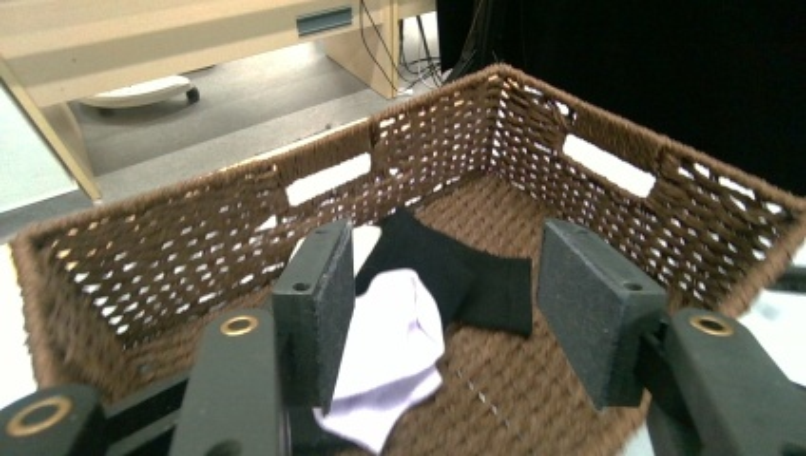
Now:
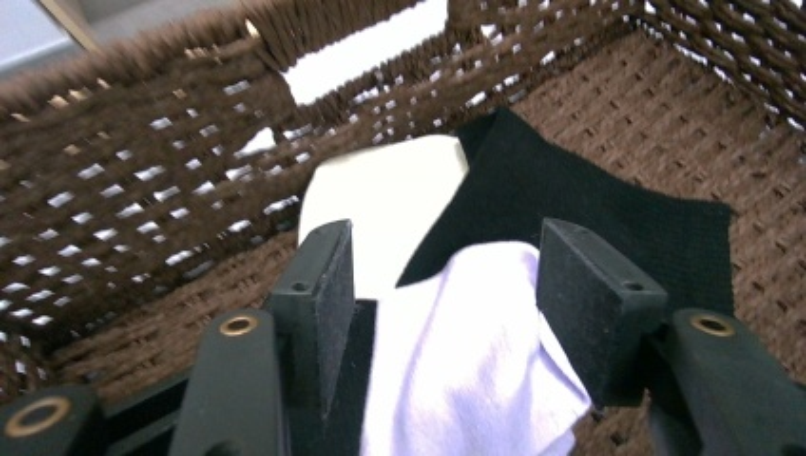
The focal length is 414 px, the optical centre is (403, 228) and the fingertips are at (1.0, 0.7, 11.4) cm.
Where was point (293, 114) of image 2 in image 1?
[288, 210]
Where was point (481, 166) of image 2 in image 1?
[386, 232]
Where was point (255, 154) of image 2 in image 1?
[266, 230]
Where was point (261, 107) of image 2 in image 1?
[273, 204]
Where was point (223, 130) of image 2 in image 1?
[252, 215]
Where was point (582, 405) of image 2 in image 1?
[438, 354]
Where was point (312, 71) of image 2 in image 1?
[299, 188]
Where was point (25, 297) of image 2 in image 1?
[124, 307]
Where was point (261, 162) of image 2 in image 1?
[268, 234]
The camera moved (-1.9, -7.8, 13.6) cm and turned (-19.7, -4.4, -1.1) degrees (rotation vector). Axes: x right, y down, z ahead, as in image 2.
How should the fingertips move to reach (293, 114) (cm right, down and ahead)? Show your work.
Match in image 1: (288, 210)
Lens distortion: small
With the camera's turn undone = (288, 210) rotated by (19.7, 4.4, 1.1) degrees = (316, 59)
Disparity in y = 59 − 114 = -55 px
Pixels from centre = 59 − 228 = -169 px
Depth = (focal length × move down − pixels from centre × move ahead) / disparity = (414 × (-7.8) − (-169) × 13.6) / (-55) = (-3229.2 − (-2298.4)) / (-55) = -930.8 / (-55) = 16.9 cm
Right of the camera = (x − centre x) × depth / focal length = (293 − 403) × 16.9 / 414 = -4.5 cm
Down from the camera = (y − centre y) × depth / focal length = (114 − 228) × 16.9 / 414 = -4.7 cm
From the fingertips = (right, down, depth) − fingertips = (-4.5, -4.7, 16.9) − (1.0, 0.7, 11.4) = (-5.5, -5.4, 5.5) cm
Would closing now pinch that exact spot? no
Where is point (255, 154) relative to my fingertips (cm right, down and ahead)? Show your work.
Match in image 1: (266, 230)
Lens distortion: small
With the camera's turn undone = (266, 230) rotated by (19.7, 4.4, 1.1) degrees = (295, 81)
Disparity in y = 81 − 154 = -73 px
Pixels from centre = 81 − 228 = -147 px
Depth = (focal length × move down − pixels from centre × move ahead) / disparity = (414 × (-7.8) − (-147) × 13.6) / (-73) = (-3229.2 − (-1999.2)) / (-73) = -1230 / (-73) = 16.8 cm
Right of the camera = (x − centre x) × depth / focal length = (255 − 403) × 16.8 / 414 = -6.0 cm
Down from the camera = (y − centre y) × depth / focal length = (154 − 228) × 16.8 / 414 = -3.0 cm
From the fingertips = (right, down, depth) − fingertips = (-6.0, -3.0, 16.8) − (1.0, 0.7, 11.4) = (-7.0, -3.7, 5.4) cm
Would closing now pinch that exact spot? no
